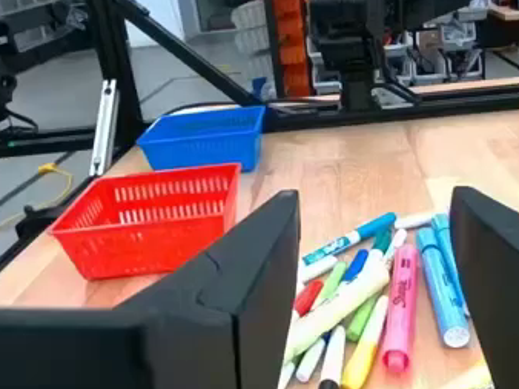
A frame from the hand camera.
### Suppose the pink highlighter seen at (398, 340) is dragged straight away from the red cap seen at (306, 302). Which way does it move in the camera's view, left or right?
right

### If I drag the pink highlighter seen at (398, 340) straight away from the red cap seen at (306, 302), which way does it move in the image, left or right?
right

